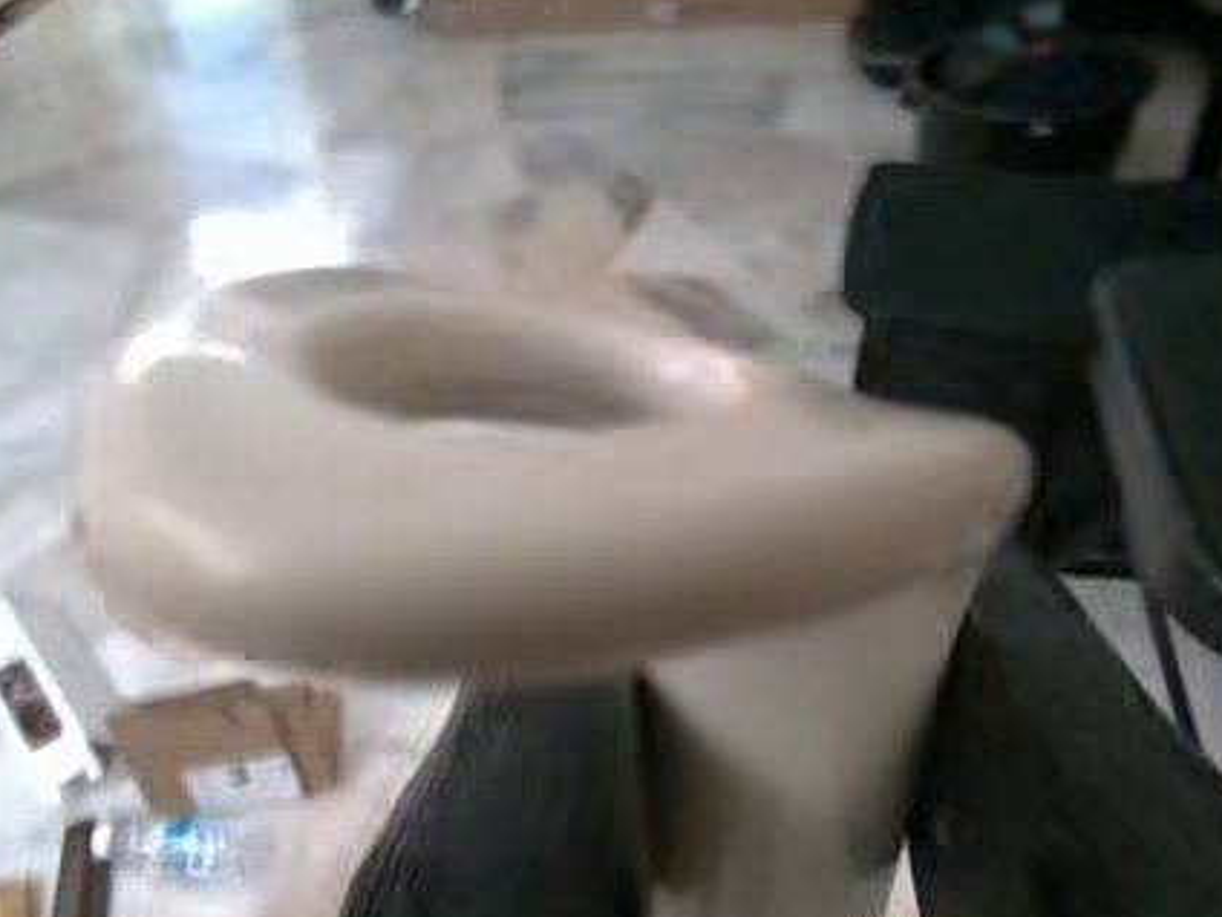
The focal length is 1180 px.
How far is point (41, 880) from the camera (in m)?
0.945
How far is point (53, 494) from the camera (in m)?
1.313
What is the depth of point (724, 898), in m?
0.087
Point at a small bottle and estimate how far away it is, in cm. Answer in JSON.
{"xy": [168, 846], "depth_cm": 93.5}
